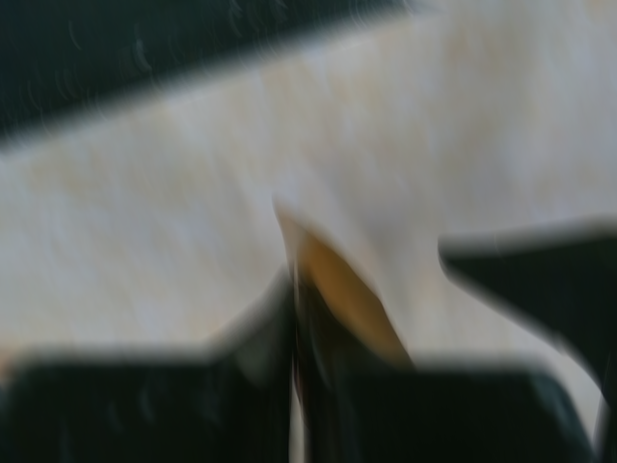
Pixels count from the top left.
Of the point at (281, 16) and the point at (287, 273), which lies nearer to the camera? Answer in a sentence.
The point at (281, 16) is closer to the camera.
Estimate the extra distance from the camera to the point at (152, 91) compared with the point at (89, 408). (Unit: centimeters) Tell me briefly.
Roughly 18.5 cm.
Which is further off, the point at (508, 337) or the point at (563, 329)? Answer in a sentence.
The point at (508, 337) is deeper.
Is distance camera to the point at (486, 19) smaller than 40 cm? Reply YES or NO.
YES
